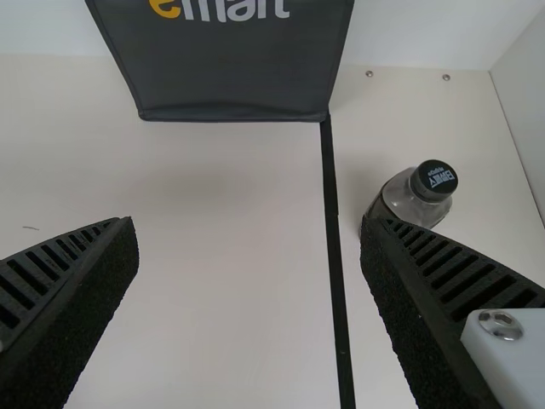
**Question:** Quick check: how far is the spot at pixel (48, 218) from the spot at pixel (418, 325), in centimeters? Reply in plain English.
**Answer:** Straight-line distance, the spot at pixel (48, 218) to the spot at pixel (418, 325): 50.5cm.

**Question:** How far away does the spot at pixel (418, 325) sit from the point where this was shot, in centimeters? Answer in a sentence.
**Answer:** In this image, the depth of the spot at pixel (418, 325) is roughly 7.3cm.

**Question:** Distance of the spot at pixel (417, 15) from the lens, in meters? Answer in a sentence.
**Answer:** Along the camera's viewing axis, the spot at pixel (417, 15) is 0.510m out.

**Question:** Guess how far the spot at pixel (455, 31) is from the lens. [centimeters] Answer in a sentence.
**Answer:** The camera is separated from the spot at pixel (455, 31) by 53.4cm.

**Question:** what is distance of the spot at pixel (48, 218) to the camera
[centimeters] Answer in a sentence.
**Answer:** From the viewpoint of this photo, the spot at pixel (48, 218) is 44.9cm away.

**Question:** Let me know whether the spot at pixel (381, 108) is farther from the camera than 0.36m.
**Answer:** Yes

